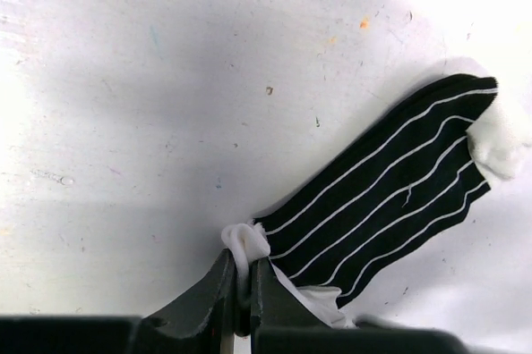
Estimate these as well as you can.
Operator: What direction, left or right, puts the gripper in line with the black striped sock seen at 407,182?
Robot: right
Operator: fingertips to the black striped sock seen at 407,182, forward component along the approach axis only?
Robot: 1.6 inches
